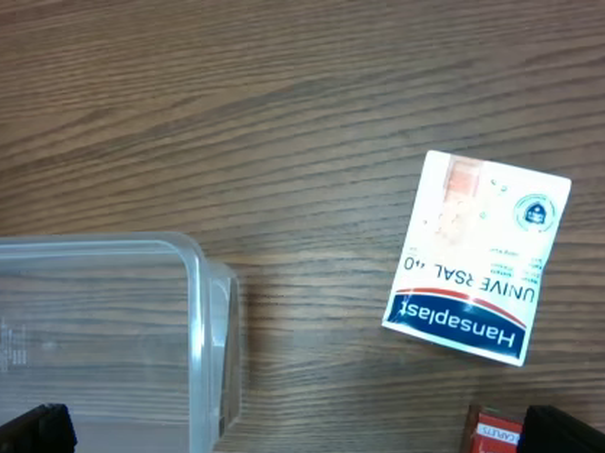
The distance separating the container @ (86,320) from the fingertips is 11.6 inches.
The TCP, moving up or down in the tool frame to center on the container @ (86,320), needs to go 4.6 inches down.
